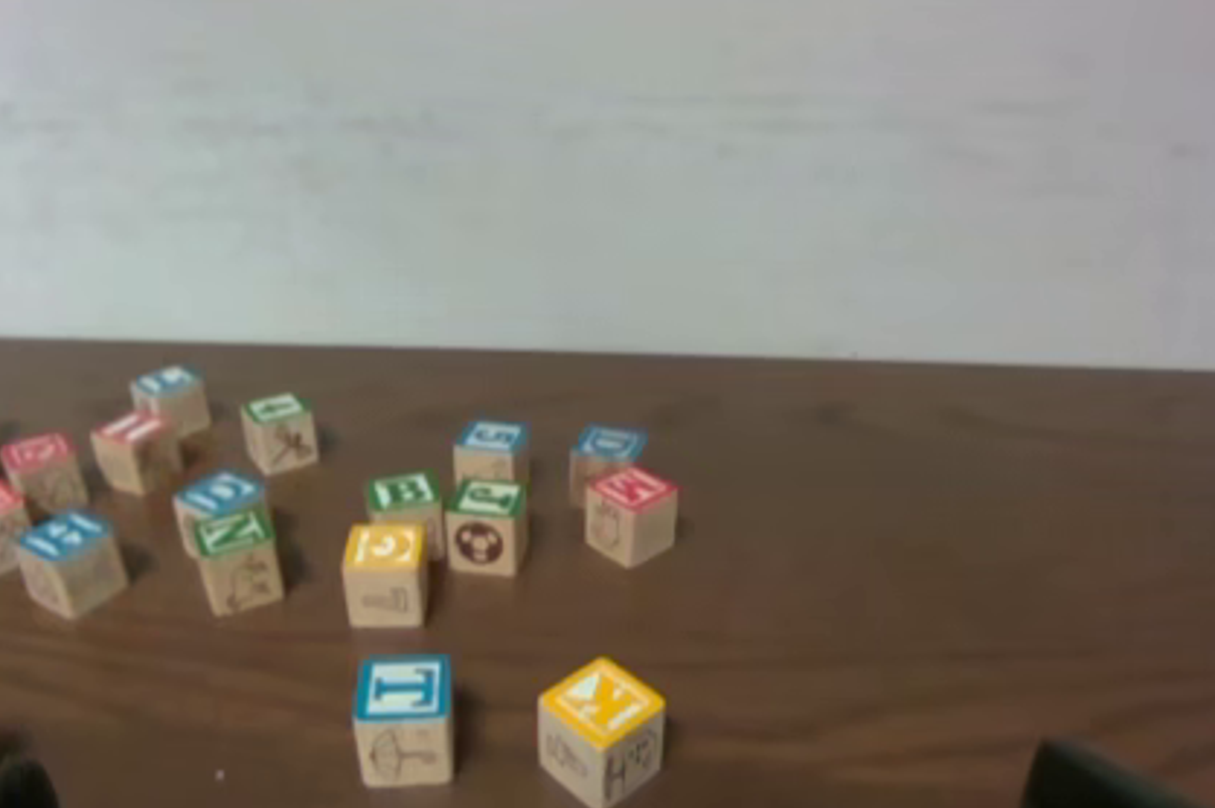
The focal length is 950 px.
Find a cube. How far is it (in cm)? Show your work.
Pixel: (600, 707)
Endpoints: (555, 686), (646, 776)
Size in pixels = sqrt((646 - 555)**2 + (776 - 686)**2) = 128 px
True size ~ 4.2 cm
Depth = focal length * true size / size in pixels = 950 * 4.2 / 128 = 31.2 cm
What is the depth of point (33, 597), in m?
0.401
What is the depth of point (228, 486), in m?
0.422
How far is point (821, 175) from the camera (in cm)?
54.9
